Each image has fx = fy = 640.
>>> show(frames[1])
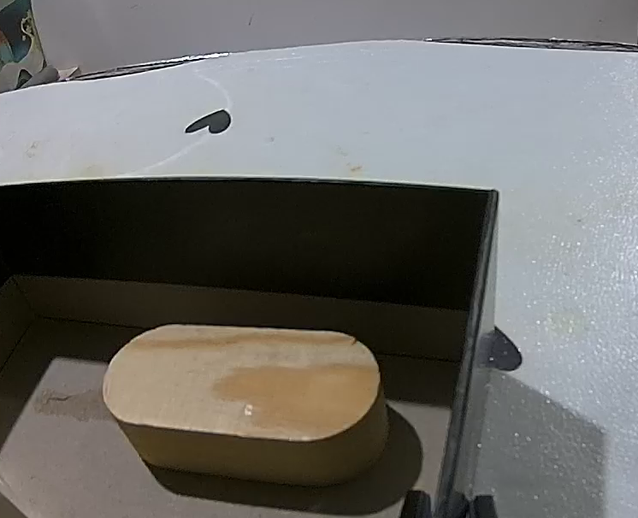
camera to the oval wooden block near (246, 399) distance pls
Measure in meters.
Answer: 0.167 m
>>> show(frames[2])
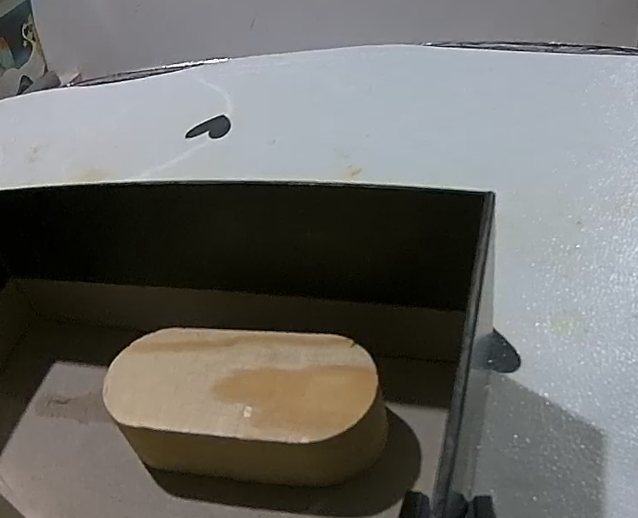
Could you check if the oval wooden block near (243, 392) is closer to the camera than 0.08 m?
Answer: No
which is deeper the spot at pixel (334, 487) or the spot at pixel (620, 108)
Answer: The spot at pixel (620, 108)
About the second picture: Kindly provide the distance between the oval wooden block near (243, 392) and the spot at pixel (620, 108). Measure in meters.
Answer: 0.250 m
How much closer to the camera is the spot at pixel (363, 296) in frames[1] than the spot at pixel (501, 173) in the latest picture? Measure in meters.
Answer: 0.087 m
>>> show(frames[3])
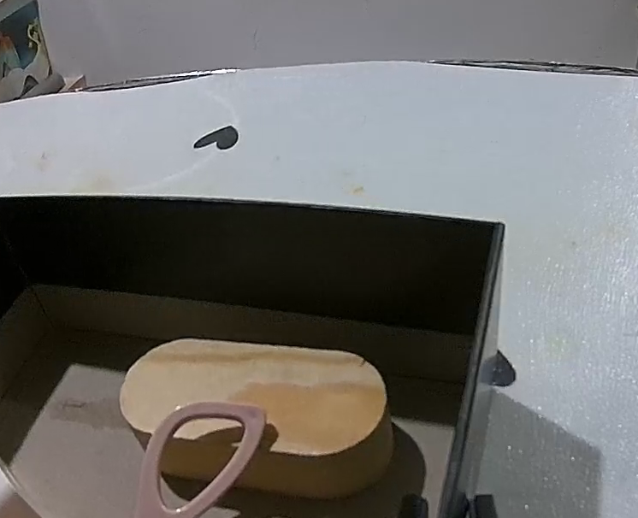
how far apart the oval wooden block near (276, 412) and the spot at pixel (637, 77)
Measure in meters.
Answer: 0.324 m
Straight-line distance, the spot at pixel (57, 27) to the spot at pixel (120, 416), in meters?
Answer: 1.154 m
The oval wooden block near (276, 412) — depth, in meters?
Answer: 0.175 m
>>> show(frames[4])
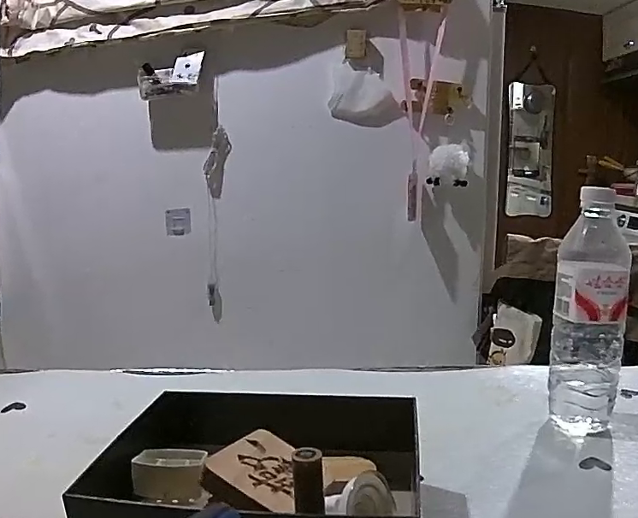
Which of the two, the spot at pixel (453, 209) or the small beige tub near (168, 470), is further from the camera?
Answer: The spot at pixel (453, 209)
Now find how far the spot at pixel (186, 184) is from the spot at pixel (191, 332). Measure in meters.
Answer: 0.313 m
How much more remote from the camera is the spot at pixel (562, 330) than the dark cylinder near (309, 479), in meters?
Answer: 0.212 m
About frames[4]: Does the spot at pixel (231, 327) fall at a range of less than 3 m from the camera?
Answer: Yes
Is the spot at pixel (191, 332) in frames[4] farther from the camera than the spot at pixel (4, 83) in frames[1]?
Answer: Yes
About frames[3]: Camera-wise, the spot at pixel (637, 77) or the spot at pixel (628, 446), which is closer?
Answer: The spot at pixel (628, 446)
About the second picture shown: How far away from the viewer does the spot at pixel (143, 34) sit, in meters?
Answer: 1.109 m
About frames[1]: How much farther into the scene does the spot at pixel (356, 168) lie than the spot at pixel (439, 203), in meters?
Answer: 0.133 m
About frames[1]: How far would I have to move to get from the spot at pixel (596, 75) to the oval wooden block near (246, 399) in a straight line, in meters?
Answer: 0.277 m
